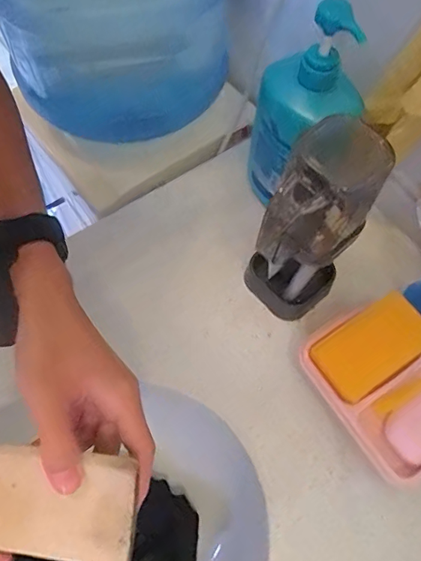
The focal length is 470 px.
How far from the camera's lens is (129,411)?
0.31 metres

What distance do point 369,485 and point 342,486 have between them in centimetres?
2.6

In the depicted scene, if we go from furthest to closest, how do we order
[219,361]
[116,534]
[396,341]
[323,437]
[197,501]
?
[197,501] > [219,361] > [323,437] > [396,341] > [116,534]

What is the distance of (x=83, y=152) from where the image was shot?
600 millimetres

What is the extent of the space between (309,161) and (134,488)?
0.25 metres

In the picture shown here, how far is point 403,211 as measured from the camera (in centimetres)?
53.2

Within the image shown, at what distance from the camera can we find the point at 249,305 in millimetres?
511

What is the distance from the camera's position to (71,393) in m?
0.29

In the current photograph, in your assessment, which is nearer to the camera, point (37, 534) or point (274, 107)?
point (37, 534)

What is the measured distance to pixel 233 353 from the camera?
49.8 centimetres

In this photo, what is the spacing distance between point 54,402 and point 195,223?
32.1cm

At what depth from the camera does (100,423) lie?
326 mm

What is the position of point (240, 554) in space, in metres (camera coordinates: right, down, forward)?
(0.033, 0.303, 0.518)

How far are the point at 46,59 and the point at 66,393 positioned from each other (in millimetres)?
353

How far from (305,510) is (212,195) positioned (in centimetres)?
35.6

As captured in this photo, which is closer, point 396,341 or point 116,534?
point 116,534

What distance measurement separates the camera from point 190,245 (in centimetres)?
55.2

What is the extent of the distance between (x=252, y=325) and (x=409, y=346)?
0.532 feet

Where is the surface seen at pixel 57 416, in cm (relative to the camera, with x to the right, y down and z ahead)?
(-9.2, 8.2, 28.2)

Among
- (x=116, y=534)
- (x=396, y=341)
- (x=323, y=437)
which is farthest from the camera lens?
(x=323, y=437)

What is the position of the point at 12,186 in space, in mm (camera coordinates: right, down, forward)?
(-146, -70, 344)

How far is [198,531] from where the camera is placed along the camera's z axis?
0.55m
